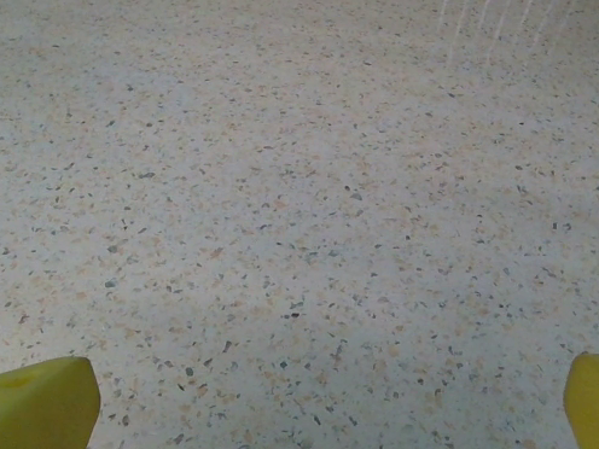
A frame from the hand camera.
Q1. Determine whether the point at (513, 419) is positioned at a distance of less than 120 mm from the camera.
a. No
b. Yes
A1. a.

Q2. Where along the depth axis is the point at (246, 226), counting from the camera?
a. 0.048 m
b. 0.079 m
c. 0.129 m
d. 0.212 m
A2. d.

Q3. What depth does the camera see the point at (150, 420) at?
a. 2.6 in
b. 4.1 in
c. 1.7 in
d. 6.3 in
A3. d.

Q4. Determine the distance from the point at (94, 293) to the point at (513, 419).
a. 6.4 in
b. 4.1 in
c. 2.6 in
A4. a.

